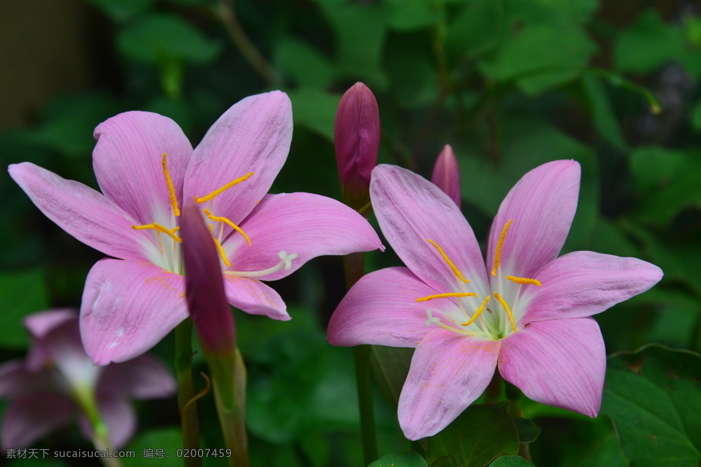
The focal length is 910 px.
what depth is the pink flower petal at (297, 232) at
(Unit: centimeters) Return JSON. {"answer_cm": 19.0}
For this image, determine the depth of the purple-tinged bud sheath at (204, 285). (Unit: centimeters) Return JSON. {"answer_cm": 16.8}
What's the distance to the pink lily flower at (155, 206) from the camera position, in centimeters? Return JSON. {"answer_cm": 20.3}
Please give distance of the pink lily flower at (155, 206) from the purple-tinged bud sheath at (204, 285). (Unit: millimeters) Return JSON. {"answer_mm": 42}
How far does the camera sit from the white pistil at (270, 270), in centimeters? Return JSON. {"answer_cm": 18.5}
